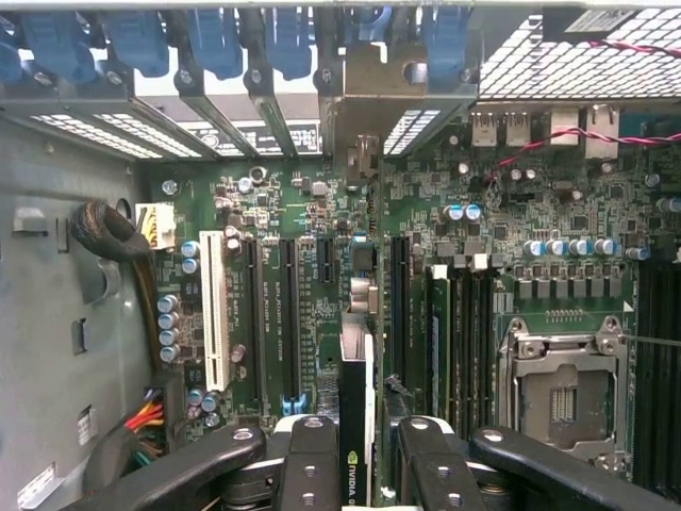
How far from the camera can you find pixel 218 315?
22.1cm

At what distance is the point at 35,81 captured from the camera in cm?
11.9

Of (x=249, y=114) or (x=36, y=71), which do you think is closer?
(x=36, y=71)

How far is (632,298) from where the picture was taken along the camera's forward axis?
240 millimetres

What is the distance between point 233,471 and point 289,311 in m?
0.143

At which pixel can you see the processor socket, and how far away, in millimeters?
[559, 393], 240 millimeters

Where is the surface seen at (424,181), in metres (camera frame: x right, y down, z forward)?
(0.047, -0.044, 0.233)

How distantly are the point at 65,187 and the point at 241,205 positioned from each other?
0.280 ft

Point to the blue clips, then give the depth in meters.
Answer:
(287, 42), 0.108 meters

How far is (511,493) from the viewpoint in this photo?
0.300 ft

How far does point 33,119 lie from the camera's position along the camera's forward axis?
0.136m

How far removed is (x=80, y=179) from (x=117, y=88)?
0.241ft

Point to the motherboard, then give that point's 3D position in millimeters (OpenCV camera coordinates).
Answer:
[319, 212], at (-11, -27, 232)

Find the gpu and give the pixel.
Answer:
(356, 378)

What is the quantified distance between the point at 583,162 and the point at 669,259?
6.8 cm

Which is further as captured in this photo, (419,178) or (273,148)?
(419,178)

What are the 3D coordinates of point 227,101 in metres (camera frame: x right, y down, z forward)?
(-0.035, -0.050, 0.130)

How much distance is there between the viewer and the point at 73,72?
0.113 m

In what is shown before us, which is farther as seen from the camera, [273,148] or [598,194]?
[598,194]

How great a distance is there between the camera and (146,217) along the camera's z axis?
20.5cm

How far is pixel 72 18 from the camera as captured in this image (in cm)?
10.6
